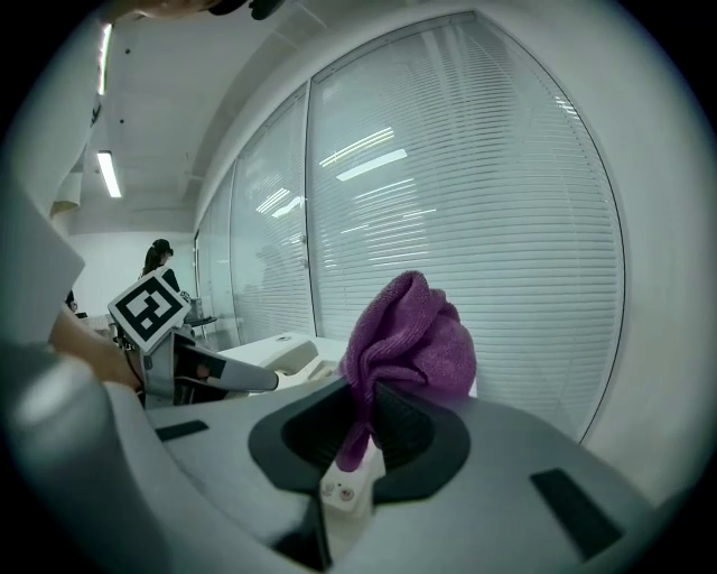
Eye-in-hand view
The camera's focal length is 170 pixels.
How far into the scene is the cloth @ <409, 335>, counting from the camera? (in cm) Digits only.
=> 9
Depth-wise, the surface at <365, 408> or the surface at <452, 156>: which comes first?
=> surface at <365, 408>
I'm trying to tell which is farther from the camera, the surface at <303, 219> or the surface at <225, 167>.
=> surface at <225, 167>
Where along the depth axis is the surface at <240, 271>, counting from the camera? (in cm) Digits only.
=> 121
